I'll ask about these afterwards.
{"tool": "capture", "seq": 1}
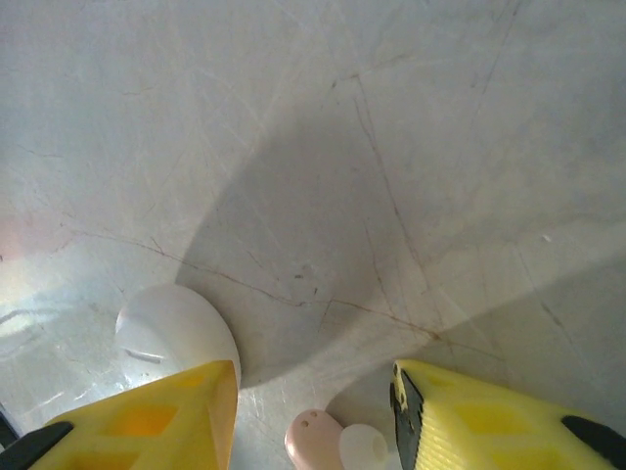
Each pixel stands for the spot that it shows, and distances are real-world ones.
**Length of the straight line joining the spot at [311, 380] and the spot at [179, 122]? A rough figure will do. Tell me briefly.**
Around 0.09 m, point to point.

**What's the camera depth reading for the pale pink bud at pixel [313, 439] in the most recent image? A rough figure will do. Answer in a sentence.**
It's 0.10 m away.

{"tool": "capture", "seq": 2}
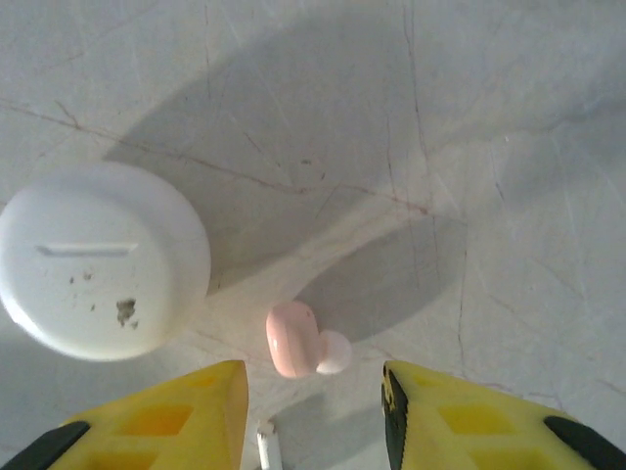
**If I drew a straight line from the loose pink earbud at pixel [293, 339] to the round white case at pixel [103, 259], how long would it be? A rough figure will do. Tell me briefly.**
approx 0.06 m

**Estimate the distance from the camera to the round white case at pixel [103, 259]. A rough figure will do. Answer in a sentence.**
It's about 0.08 m away.

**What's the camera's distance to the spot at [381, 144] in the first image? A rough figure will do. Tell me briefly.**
Somewhere near 0.08 m.

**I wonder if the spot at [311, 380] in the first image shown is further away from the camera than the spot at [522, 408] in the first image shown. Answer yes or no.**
yes

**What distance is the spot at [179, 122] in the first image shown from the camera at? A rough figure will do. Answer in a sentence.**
I'd say 0.11 m.

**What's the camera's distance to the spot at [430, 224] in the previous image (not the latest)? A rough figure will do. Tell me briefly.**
0.08 m from the camera.

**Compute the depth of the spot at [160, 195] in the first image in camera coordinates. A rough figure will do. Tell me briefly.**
Looks like 0.13 m.

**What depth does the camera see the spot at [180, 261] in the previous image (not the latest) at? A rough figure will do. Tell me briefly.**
0.13 m from the camera.

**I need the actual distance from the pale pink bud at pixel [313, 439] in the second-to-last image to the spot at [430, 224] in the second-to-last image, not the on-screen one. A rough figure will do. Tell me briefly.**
0.07 m

